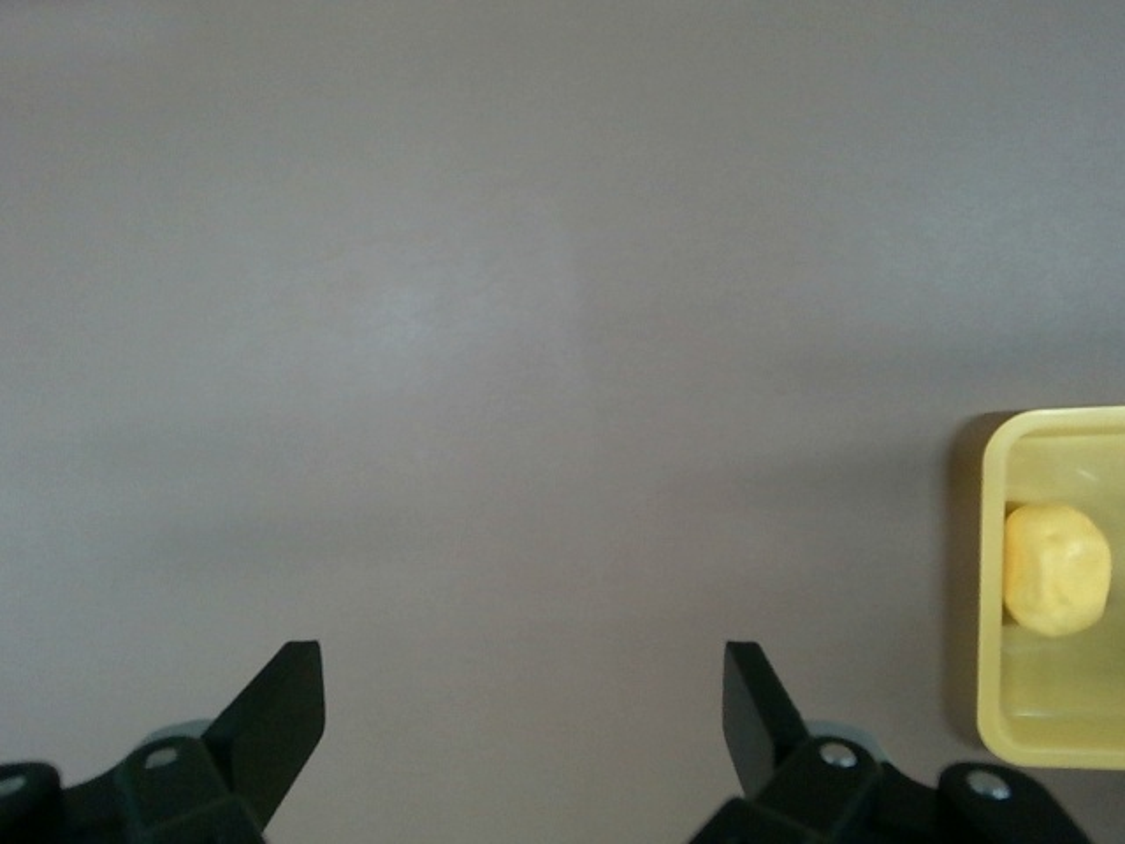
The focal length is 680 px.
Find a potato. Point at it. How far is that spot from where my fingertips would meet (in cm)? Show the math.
Where the fingertips would meet: pixel (525, 687), depth ≈ 16.4 cm
Potato: pixel (1059, 567), depth ≈ 45.7 cm
Forward = object depth - fingertip depth = 45.7 - 16.4 = 29.3 cm
Right of the fingertips ≈ 34.3 cm
Down from the fingertips ≈ 3.1 cm
Straight-line distance = √(forward² + right² + down²) = √(29.3² + 34.3² + 3.1²) = 45.2 cm
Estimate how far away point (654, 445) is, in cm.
52.8
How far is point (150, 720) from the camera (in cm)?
62.7
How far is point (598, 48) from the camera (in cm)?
50.0
